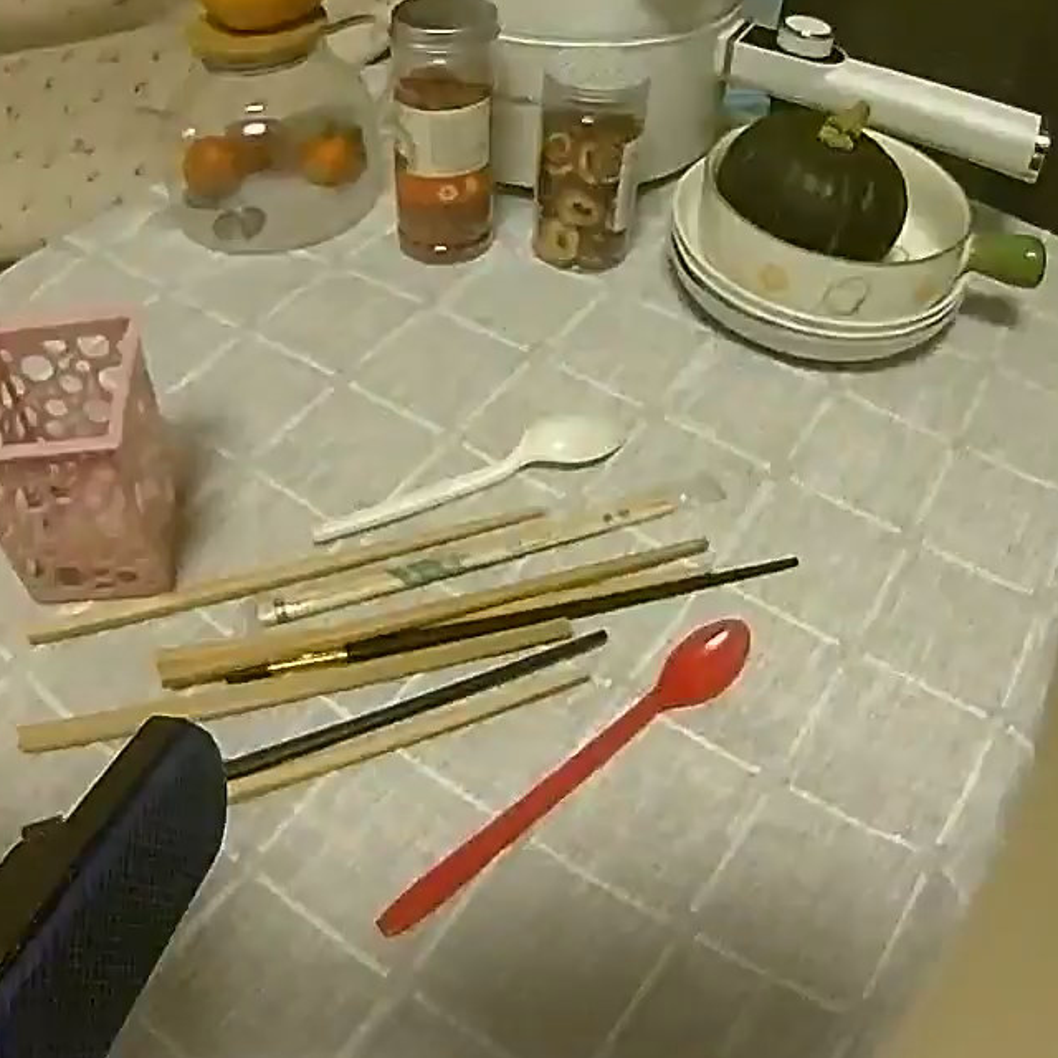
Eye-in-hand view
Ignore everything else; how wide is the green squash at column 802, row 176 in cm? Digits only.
10.0
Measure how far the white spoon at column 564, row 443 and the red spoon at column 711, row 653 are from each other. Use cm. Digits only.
12.8
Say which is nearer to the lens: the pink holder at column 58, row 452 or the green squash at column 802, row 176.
pink holder
